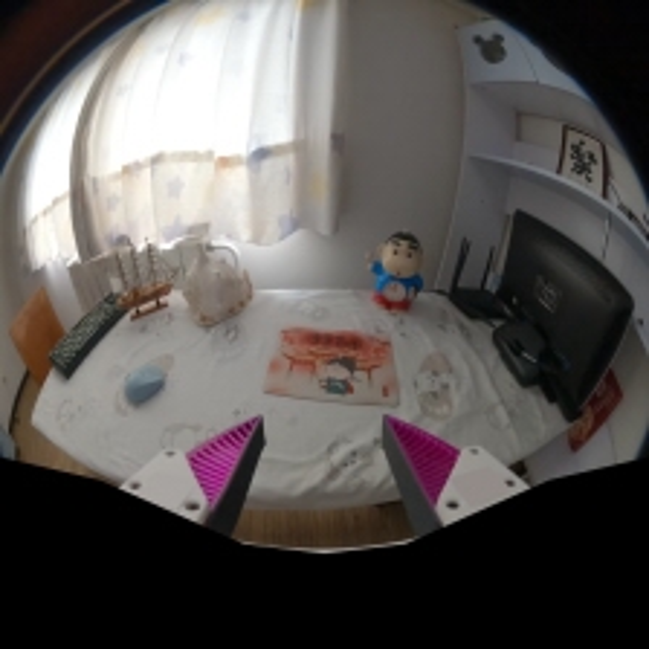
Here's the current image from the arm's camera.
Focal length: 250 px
**Question:** Let me know the depth of the white tablecloth seen at 291,412. [centimeters] Leave out the unit. It may not be in the frame, in which case answer "null".
**Answer:** 42.6

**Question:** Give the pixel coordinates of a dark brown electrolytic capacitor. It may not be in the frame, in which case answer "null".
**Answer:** null

**Question:** does the surface at 198,137 exceed 110 centimeters in distance from the camera
(yes/no)
**Answer:** no

